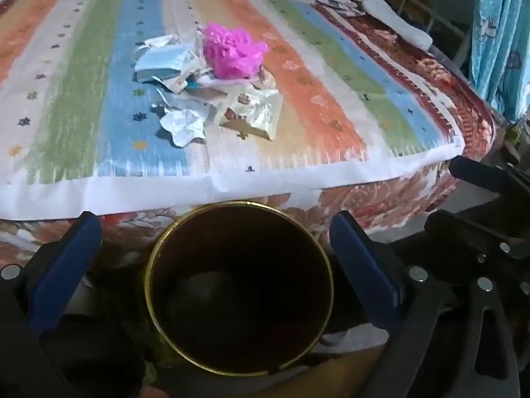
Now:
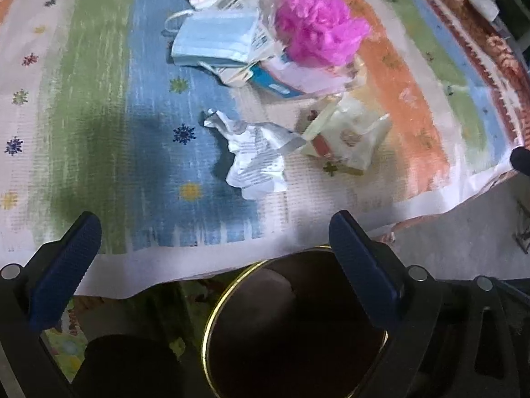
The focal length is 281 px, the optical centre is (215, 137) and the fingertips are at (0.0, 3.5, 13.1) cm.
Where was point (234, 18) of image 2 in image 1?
[174, 48]
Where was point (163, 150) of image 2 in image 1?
[125, 124]
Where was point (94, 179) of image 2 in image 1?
[78, 136]
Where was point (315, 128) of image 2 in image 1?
[225, 105]
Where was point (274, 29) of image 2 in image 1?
[203, 57]
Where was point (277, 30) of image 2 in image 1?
[206, 58]
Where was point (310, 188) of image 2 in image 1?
[227, 147]
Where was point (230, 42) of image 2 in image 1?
[170, 59]
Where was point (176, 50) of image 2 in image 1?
[136, 68]
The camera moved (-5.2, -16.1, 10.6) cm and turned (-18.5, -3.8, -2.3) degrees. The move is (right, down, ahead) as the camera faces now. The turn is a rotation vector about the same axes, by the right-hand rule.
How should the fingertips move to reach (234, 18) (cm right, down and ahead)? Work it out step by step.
In image 1: (174, 48)
Lens distortion: small
Without the rotation = (174, 48) rotated by (18.5, 3.8, 2.3) degrees = (194, -68)
Disparity in y = -68 − 18 = -86 px
Pixels from centre = -68 − 137 = -205 px
Depth = (focal length × move down − pixels from centre × move ahead) / disparity = (281 × (-16.1) − (-205) × 10.6) / (-86) = (-4524.1 − (-2173)) / (-86) = -2351.1 / (-86) = 27.3 cm
Right of the camera ≈ 1.9 cm
Down from the camera ≈ -12.3 cm
From the fingertips = (right, down, depth) − fingertips = (1.9, -12.3, 27.3) − (0.0, 3.5, 13.1) = (1.9, -15.8, 14.2) cm
If I closed now, would that point be between the fingertips? no
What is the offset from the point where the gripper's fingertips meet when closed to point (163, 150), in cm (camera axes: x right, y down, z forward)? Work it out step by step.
In image 1: (125, 124)
Lens distortion: small
Without the rotation = (125, 124) rotated by (18.5, 3.8, 2.3) degrees = (142, 26)
Disparity in y = 26 − 150 = -124 px
Pixels from centre = 26 − 137 = -111 px
Depth = (focal length × move down − pixels from centre × move ahead) / disparity = (281 × (-16.1) − (-111) × 10.6) / (-124) = (-4524.1 − (-1176.6)) / (-124) = -3347.5 / (-124) = 27.0 cm
Right of the camera = (x − centre x) × depth / focal length = (163 − 215) × 27.0 / 281 = -5.0 cm
Down from the camera = (y − centre y) × depth / focal length = (150 − 137) × 27.0 / 281 = 1.2 cm
From the fingertips = (right, down, depth) − fingertips = (-5.0, 1.2, 27.0) − (0.0, 3.5, 13.1) = (-5.0, -2.3, 13.9) cm
If I closed now, would that point be between the fingertips? no
